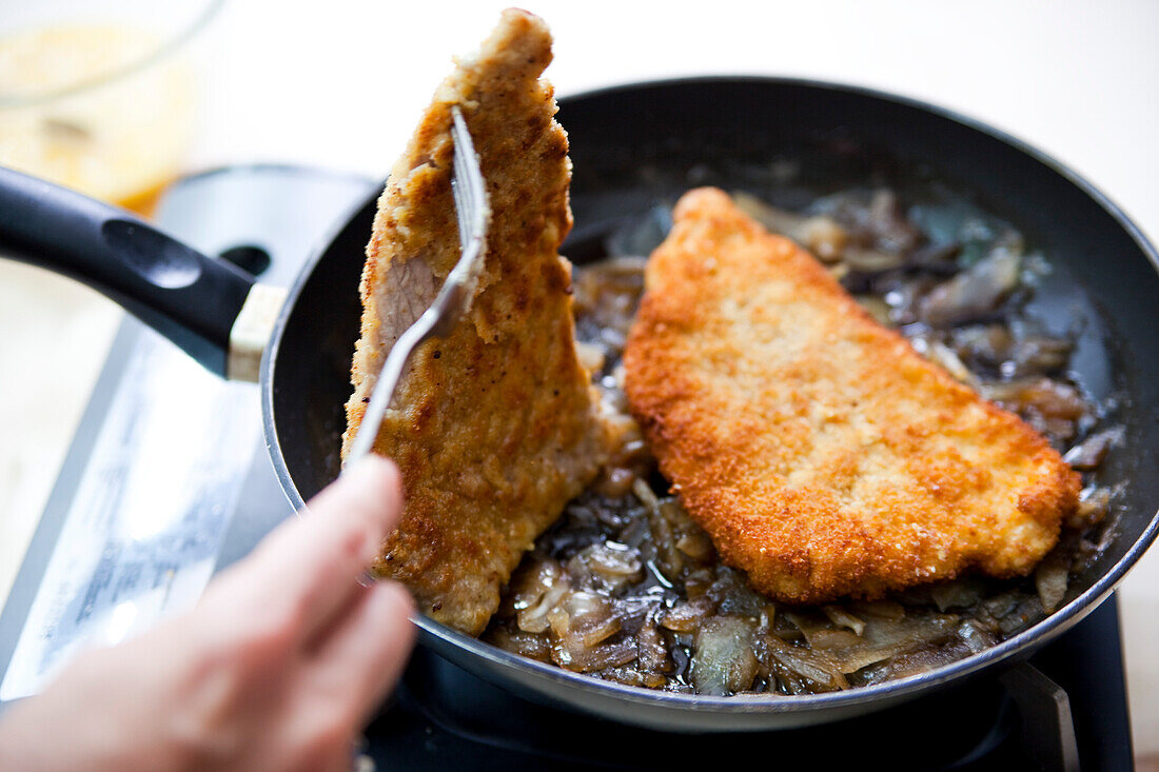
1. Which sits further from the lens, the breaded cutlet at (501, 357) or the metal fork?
The breaded cutlet
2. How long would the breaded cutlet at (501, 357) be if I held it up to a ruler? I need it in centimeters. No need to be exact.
Approximately 21 centimeters
